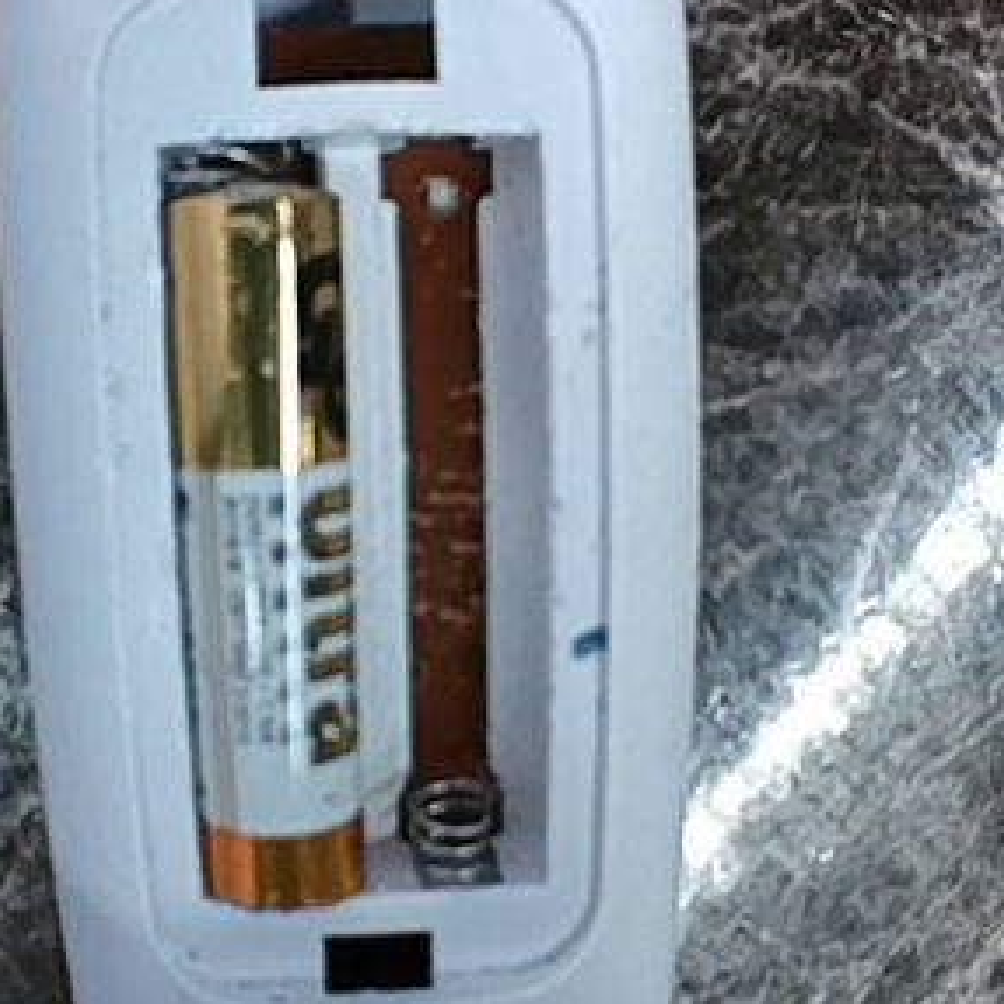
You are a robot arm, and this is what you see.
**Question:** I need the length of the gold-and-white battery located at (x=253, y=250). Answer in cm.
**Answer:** 4 cm

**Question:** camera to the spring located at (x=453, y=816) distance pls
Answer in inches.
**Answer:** 3 in

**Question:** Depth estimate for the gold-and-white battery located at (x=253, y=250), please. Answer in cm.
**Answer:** 7 cm

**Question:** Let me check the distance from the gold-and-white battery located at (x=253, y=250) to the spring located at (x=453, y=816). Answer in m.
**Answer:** 0.04 m

